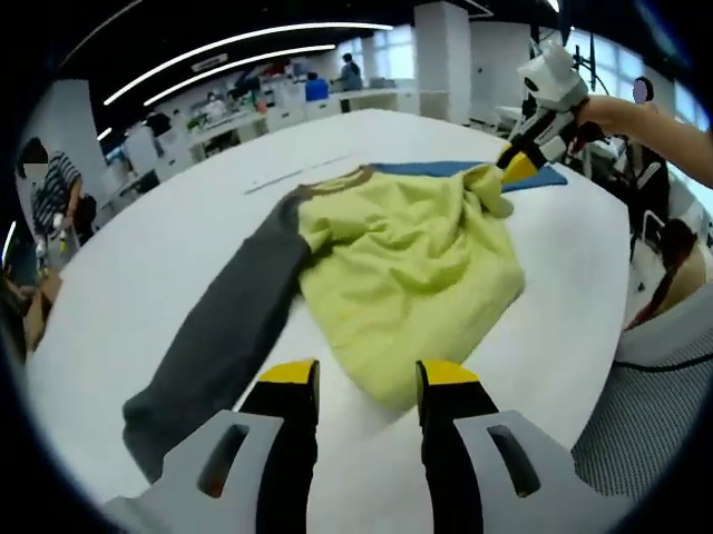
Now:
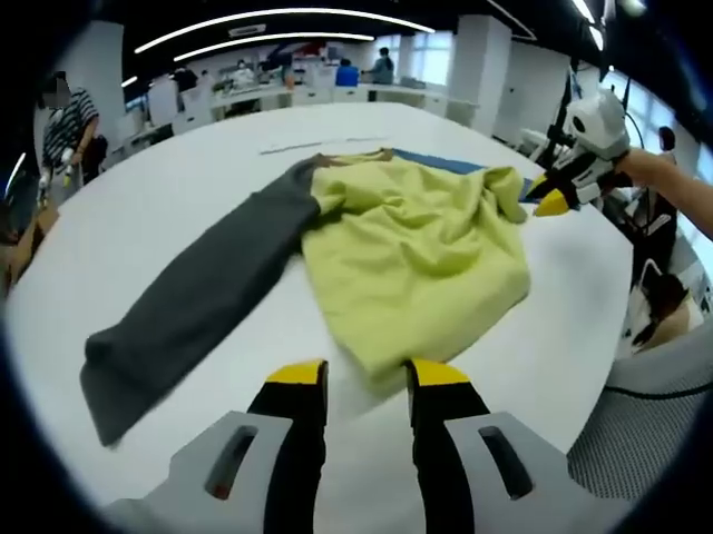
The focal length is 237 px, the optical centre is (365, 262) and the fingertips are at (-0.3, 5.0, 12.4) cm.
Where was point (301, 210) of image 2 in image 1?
[293, 251]
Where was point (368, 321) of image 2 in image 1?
[371, 349]
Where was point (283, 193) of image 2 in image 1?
[274, 235]
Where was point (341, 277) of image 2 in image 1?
[341, 312]
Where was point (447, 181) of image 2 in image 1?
[428, 190]
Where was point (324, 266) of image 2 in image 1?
[324, 303]
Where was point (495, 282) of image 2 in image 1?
[487, 286]
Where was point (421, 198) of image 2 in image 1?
[405, 214]
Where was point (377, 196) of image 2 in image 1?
[361, 224]
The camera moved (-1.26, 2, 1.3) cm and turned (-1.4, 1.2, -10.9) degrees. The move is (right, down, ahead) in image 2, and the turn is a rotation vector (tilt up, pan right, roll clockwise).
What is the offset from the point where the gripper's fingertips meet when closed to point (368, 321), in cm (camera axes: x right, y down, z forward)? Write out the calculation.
Same point in image 1: (371, 349)
Lens distortion: too large to triangulate
Depth by eye ≈ 15.7 cm
Right of the camera = (x − centre x) × depth / focal length = (368 − 365) × 15.7 / 237 = 0.2 cm
Down from the camera = (y − centre y) × depth / focal length = (321 − 262) × 15.7 / 237 = 3.9 cm
Offset = (right, down, depth) − fingertips = (0.2, 3.9, 15.7) − (-0.3, 5.0, 12.4) = (0.5, -1.1, 3.3) cm
Between the fingers? no
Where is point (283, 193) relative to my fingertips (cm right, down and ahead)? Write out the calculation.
Same point in image 1: (274, 235)
Lens distortion: too large to triangulate
Depth by eye ≈ 25.7 cm
Right of the camera ≈ -9.6 cm
Down from the camera ≈ -8.1 cm
Offset = (right, down, depth) − fingertips = (-9.6, -8.1, 25.7) − (-0.3, 5.0, 12.4) = (-9.3, -13.1, 13.3) cm
Between the fingers? no
